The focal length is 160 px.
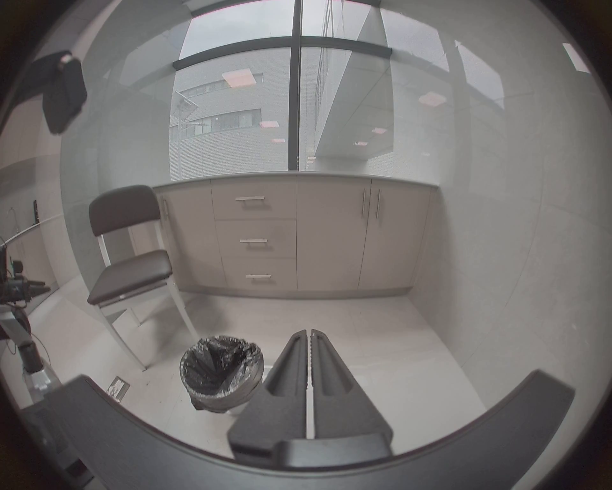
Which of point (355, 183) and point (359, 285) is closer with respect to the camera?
point (355, 183)

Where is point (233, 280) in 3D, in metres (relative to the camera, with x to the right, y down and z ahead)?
(-0.450, 0.215, 0.974)

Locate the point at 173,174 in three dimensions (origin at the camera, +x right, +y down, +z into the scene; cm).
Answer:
(-124.8, -67.0, 123.0)

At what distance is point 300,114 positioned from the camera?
1.021 m

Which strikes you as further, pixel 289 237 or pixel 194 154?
pixel 194 154

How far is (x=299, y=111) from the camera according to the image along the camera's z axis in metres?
1.009

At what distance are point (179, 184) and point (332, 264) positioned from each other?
3.221 ft

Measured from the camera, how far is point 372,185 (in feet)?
2.512

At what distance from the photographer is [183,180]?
0.744 m

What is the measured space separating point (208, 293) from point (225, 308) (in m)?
0.237

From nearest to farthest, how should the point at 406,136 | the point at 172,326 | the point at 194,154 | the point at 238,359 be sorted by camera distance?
the point at 238,359, the point at 172,326, the point at 406,136, the point at 194,154

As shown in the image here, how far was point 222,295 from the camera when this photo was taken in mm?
1091

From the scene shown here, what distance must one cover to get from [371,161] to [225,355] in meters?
1.471

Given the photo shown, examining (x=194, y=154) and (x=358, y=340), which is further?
(x=194, y=154)

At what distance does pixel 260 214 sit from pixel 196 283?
681 millimetres

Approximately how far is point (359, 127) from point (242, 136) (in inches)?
35.89

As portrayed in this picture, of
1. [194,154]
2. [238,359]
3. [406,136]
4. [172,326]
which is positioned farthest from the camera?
[194,154]

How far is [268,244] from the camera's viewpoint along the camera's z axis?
34.82 inches

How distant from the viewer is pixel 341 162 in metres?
1.165

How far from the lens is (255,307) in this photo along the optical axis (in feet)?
3.275

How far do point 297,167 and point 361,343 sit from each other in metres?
1.183

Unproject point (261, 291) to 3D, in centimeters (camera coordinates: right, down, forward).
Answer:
(-29.4, 30.0, 106.6)

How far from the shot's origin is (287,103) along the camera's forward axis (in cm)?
101.8
